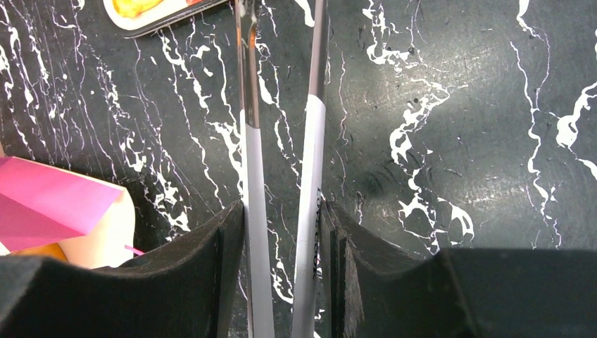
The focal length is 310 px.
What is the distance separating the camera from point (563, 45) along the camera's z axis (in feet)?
0.634

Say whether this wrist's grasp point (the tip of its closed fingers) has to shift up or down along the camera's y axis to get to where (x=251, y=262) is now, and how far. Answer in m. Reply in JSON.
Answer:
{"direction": "down", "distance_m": 0.022}

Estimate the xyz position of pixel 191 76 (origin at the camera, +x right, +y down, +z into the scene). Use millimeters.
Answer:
(-106, -94, 300)

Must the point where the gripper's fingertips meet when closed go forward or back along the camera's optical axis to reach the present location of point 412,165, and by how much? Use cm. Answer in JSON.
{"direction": "forward", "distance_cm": 9.1}

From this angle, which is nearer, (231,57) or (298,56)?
(298,56)

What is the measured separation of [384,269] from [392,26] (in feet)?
0.706

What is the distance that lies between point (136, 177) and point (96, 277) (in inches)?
13.74

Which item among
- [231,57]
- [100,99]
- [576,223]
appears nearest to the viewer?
[576,223]

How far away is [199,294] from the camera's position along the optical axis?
82 mm

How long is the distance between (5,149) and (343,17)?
509 millimetres

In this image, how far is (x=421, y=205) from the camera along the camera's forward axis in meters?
0.243

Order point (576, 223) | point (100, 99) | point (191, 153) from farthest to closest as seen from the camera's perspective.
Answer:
point (100, 99), point (191, 153), point (576, 223)

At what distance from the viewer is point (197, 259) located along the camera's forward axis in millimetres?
81

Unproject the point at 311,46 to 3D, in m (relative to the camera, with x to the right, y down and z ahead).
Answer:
(0.010, -0.103, 0.250)

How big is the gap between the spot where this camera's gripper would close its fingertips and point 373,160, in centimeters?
12.5

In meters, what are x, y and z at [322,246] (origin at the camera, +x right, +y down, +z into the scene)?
(0.011, 0.035, 0.144)

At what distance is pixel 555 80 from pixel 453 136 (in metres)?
0.069

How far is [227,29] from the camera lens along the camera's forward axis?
276 millimetres

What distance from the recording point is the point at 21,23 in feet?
1.233

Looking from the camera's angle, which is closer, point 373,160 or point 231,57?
point 373,160

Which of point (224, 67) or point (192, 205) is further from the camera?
point (192, 205)

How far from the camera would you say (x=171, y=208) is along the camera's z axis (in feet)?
1.118

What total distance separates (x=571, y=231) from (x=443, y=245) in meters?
0.083

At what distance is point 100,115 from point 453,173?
379mm

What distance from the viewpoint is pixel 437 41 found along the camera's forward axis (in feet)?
0.716

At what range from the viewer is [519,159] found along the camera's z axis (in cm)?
21.3

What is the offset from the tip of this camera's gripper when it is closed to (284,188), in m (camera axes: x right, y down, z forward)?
(-0.005, -0.002, 0.135)
